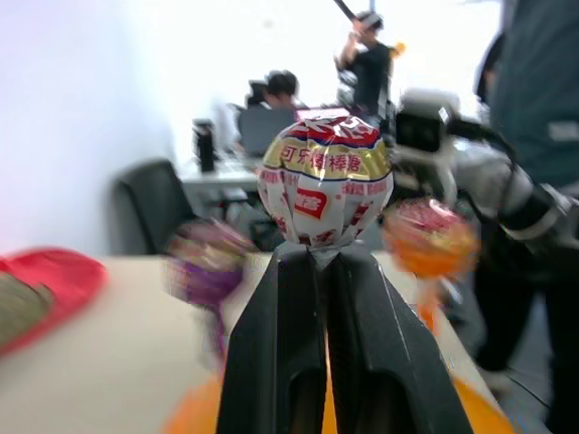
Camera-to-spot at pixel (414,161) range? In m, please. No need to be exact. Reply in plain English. It's roughly 0.35m from the lens.
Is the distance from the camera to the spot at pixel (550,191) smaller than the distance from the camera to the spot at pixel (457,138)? Nope.
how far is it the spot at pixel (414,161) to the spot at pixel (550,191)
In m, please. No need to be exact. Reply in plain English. Best guess: 0.18m.
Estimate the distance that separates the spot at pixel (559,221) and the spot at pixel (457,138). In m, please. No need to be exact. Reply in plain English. I'd say 0.17m.
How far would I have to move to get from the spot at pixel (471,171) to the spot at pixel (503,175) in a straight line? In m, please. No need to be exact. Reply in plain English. 0.03m or so.
